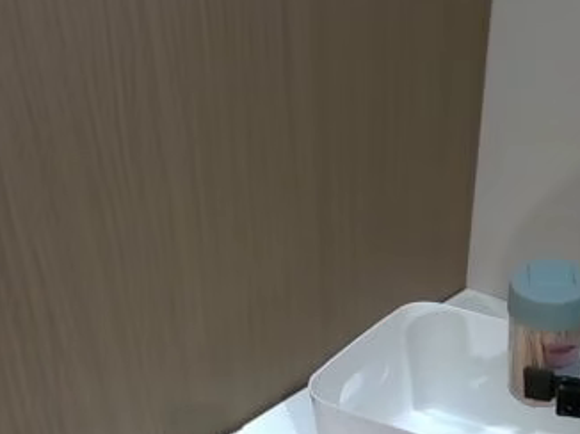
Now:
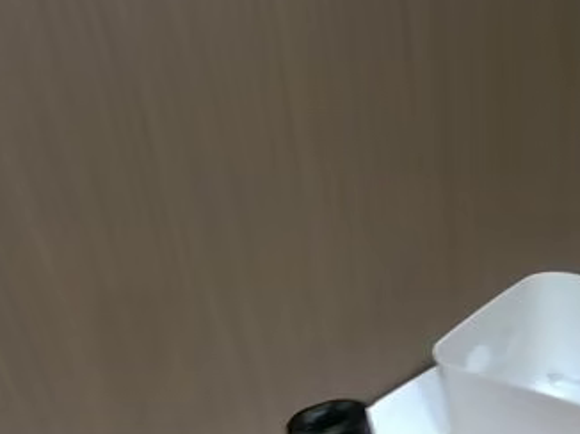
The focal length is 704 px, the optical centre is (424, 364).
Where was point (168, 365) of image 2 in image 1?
[11, 396]
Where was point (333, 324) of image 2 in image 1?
[199, 349]
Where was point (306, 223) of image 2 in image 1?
[174, 244]
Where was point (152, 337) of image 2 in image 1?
out of view
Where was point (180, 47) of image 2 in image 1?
[38, 51]
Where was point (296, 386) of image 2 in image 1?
[157, 415]
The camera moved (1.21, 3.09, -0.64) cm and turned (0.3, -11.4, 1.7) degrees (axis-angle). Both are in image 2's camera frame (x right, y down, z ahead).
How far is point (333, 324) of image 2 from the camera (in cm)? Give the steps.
Match in image 1: (199, 349)
Lens distortion: small
Corrected for the turn = (199, 349) rotated by (-0.3, 11.4, -1.7) degrees = (346, 358)
Shift in y = 358 - 324 = 34 px
Pixels from centre = 358 - 364 = -6 px
Depth = (focal length * move down - pixels from centre * move ahead) / shift = (704 * 3.09 - (-6) * (-0.64)) / 34 = (2175.36 - 3.84) / 34 = 2171.52 / 34 = 63.9 cm
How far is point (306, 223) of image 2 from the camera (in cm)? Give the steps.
Match in image 1: (174, 244)
Lens distortion: small
Corrected for the turn = (174, 244) rotated by (-0.3, 11.4, -1.7) degrees = (320, 259)
Shift in y = 259 - 223 = 36 px
Pixels from centre = 259 - 364 = -105 px
Depth = (focal length * move down - pixels from centre * move ahead) / shift = (704 * 3.09 - (-105) * (-0.64)) / 36 = (2175.36 - 67.2) / 36 = 2108.16 / 36 = 58.6 cm
